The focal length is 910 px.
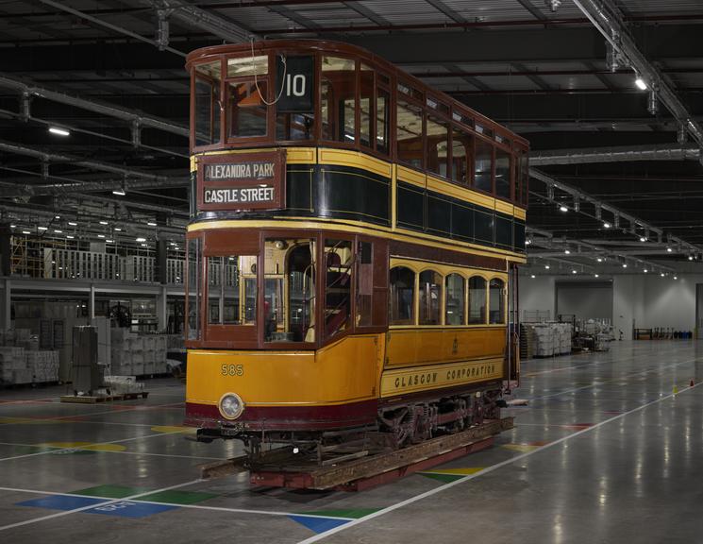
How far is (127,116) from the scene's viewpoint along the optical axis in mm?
21406

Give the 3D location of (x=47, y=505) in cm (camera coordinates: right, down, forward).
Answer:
(-377, 290, 1133)

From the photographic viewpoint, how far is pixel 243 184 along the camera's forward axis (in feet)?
36.9

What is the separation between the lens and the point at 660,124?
22.9 m

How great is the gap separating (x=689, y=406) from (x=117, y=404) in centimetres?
1522

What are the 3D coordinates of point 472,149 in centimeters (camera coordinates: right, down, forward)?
(203, -205, 1536)

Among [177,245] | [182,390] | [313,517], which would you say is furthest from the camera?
[177,245]

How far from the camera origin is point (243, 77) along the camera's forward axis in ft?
37.7

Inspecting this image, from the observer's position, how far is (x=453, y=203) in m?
14.6

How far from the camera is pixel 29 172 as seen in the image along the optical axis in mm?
32250

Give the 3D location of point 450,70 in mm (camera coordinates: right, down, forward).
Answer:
(2260, -4596, 20844)

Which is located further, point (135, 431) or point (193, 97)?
point (135, 431)

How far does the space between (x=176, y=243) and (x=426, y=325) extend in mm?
44920

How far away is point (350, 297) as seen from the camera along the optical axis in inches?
453

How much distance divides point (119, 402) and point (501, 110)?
1297 centimetres

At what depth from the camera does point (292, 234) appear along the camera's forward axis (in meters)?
11.1

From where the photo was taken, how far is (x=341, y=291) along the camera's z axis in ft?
37.7

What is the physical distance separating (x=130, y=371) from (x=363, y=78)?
938 inches

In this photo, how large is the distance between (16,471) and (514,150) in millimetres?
10367

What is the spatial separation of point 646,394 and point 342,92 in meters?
19.7

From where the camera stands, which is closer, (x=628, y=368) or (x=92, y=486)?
(x=92, y=486)

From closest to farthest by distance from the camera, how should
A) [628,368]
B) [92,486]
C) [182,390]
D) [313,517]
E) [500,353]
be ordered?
[313,517]
[92,486]
[500,353]
[182,390]
[628,368]

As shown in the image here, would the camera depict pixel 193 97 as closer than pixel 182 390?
Yes
